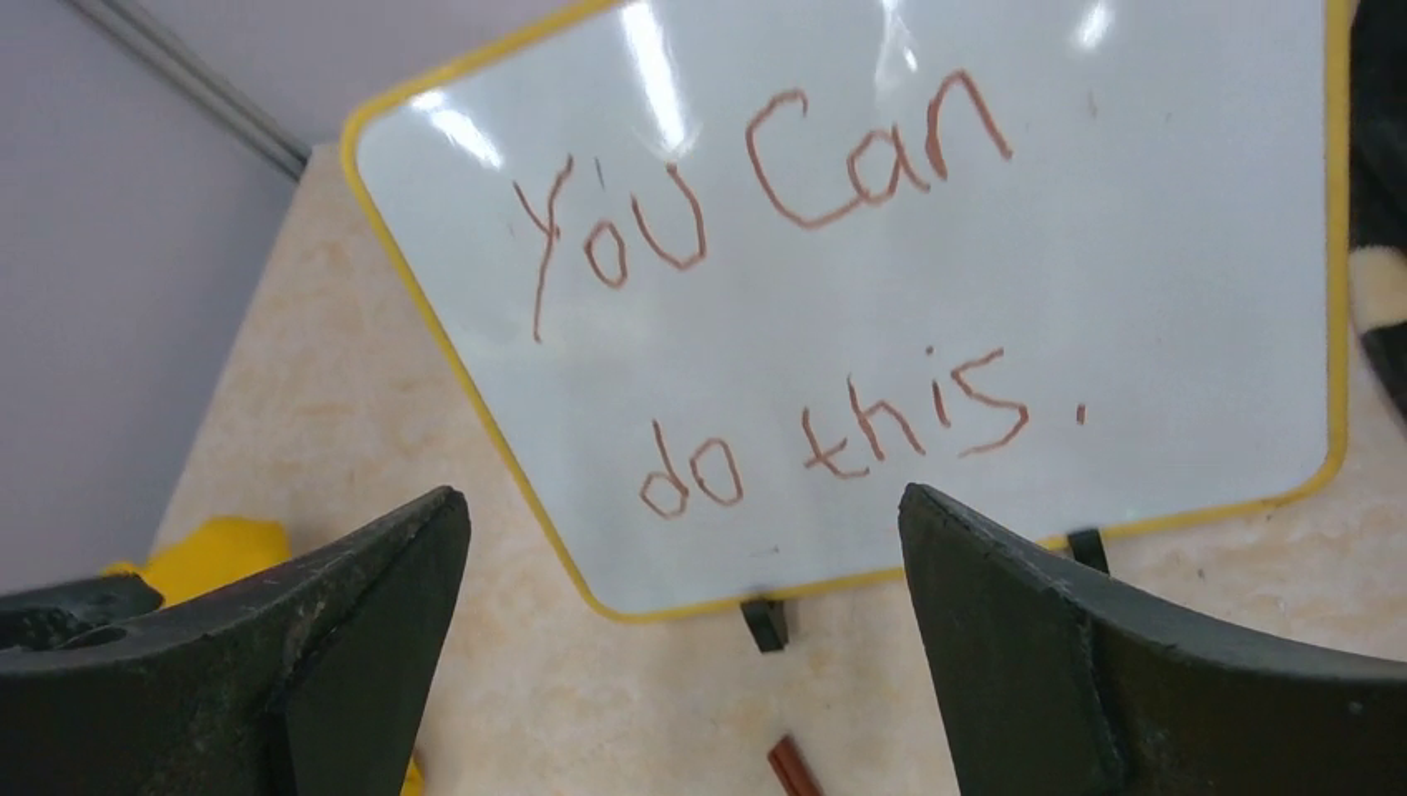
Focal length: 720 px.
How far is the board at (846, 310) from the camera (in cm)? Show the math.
Actual span ≈ 36.6 cm
Edges: (422, 310), (1344, 310)
Span in the image = 1344 − 422 = 922 px
Depth = focal length × actual span / span in the image = 720 × 36.6 / 922 = 28.6 cm
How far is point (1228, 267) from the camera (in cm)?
25.9
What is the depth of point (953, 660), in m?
0.117
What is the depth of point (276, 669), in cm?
8.0
